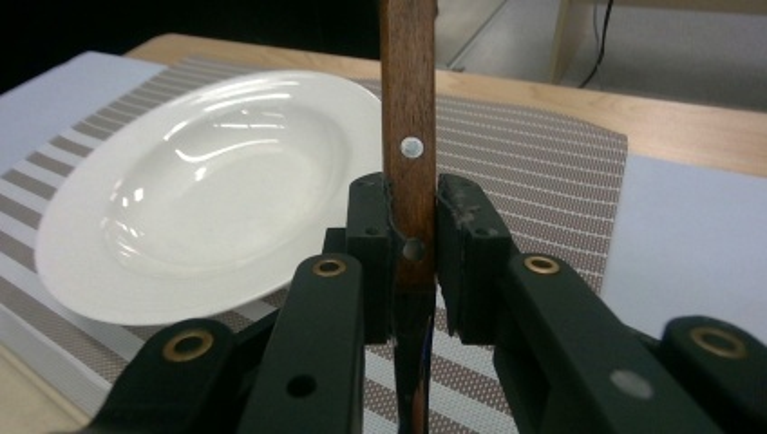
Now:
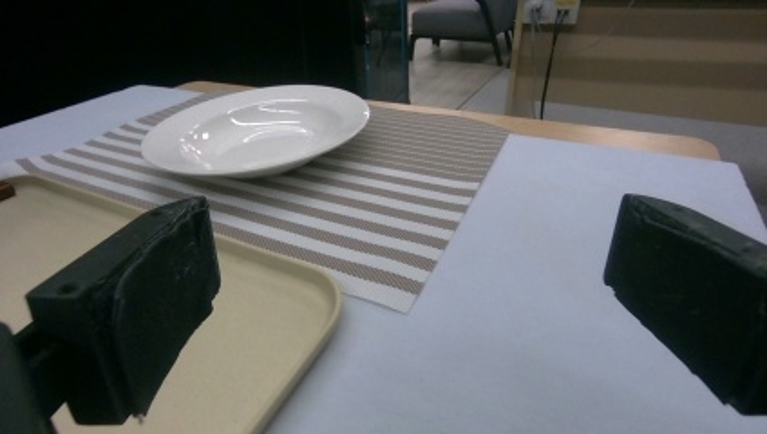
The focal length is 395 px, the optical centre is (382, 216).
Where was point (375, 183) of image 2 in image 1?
hidden
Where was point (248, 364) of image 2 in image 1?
out of view
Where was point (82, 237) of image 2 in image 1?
out of view
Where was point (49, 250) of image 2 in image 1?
out of view
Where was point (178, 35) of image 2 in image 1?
out of view
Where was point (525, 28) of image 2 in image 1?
out of view
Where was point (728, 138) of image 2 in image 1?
out of view
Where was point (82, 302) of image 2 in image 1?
on the gripper
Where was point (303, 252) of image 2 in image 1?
out of view
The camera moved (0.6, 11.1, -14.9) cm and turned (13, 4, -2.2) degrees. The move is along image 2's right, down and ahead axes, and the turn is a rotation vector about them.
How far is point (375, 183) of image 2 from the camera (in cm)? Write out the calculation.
Same point in image 1: hidden, so can't triangulate
Estimated depth ≈ 34.1 cm
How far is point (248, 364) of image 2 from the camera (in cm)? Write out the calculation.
Same point in image 1: out of view, so can't triangulate
Estimated depth ≈ 19.7 cm
